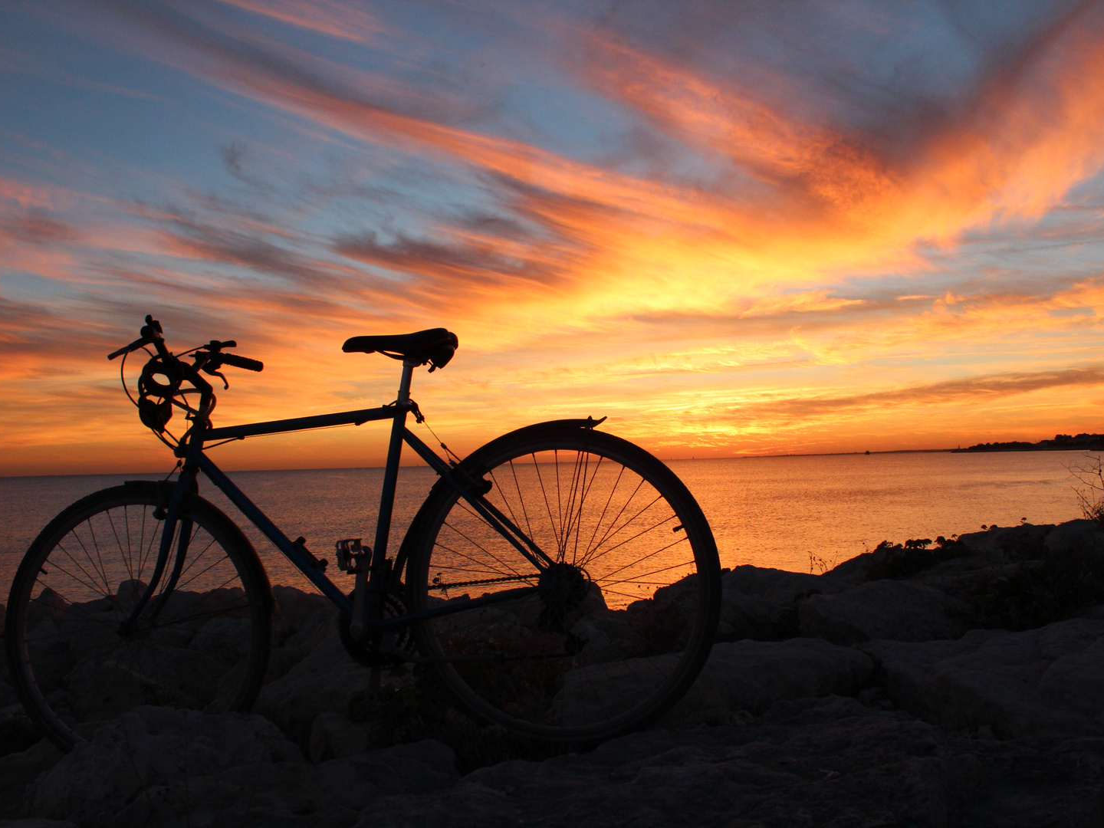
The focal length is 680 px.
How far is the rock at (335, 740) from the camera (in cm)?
327.5
